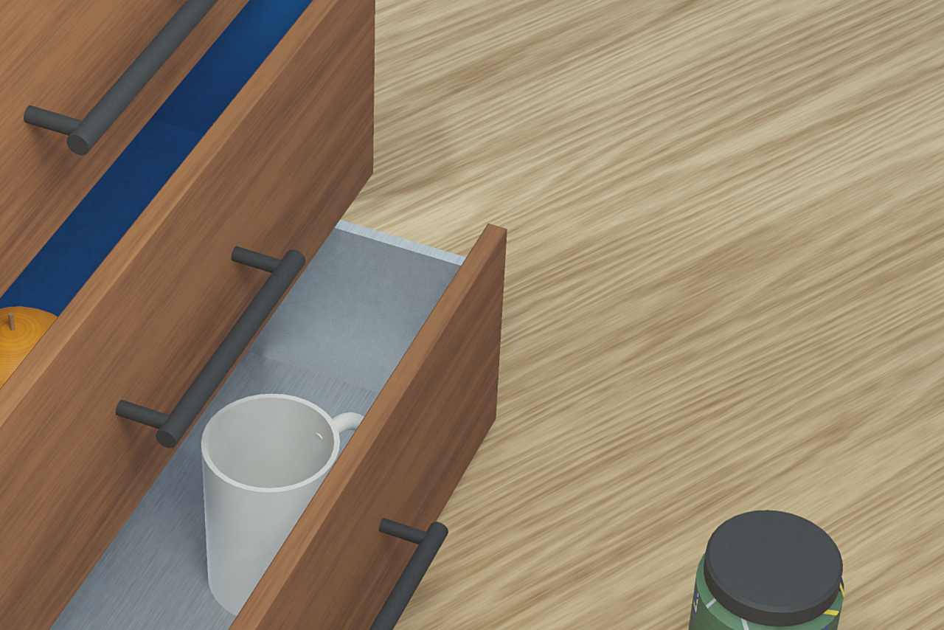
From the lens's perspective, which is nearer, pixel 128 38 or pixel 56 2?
pixel 56 2

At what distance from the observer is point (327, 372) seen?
5.167 ft

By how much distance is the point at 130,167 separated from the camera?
4.792 feet

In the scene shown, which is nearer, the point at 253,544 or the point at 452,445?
the point at 253,544

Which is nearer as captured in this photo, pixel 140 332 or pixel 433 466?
pixel 140 332

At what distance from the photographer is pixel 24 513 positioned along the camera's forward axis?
3.735ft

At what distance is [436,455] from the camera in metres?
1.449

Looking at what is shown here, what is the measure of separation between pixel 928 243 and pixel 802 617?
1.581 ft

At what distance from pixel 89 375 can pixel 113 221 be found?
27.5 cm

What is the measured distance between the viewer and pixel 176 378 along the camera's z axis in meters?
1.267

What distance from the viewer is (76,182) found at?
1171 millimetres

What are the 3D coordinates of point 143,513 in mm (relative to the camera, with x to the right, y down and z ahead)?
(-193, 116, 1486)

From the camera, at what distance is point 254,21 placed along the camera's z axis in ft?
4.641

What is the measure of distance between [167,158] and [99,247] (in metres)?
0.086

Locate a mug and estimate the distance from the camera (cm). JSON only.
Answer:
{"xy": [267, 459], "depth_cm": 144.1}

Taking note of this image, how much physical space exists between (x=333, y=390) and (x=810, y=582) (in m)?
0.383

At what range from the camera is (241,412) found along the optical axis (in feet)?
4.622

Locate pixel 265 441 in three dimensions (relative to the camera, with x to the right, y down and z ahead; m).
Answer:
(-0.117, 0.072, 1.431)
